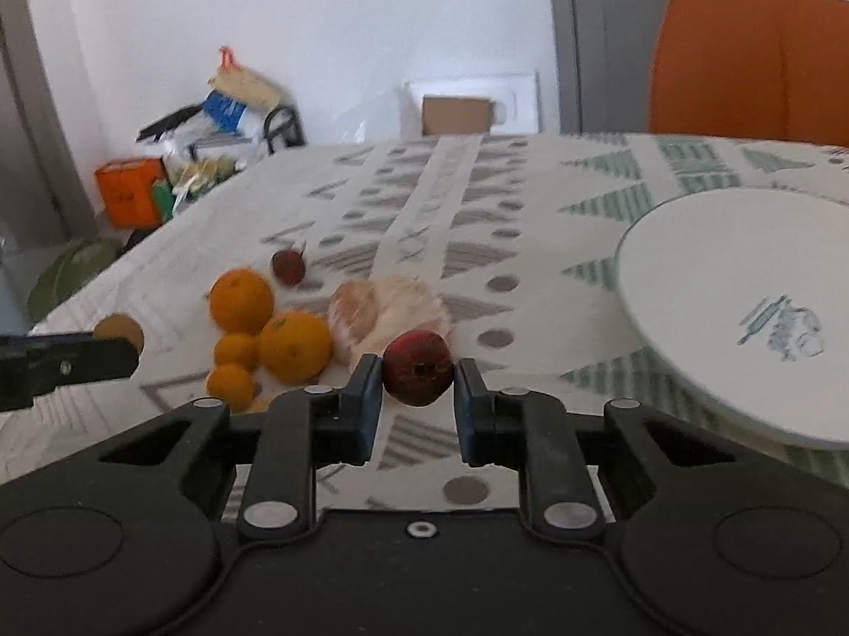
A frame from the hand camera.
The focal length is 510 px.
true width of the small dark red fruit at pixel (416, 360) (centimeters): 1.8
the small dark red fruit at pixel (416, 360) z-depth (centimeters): 12.6
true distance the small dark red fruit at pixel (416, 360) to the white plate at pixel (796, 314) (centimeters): 23.2
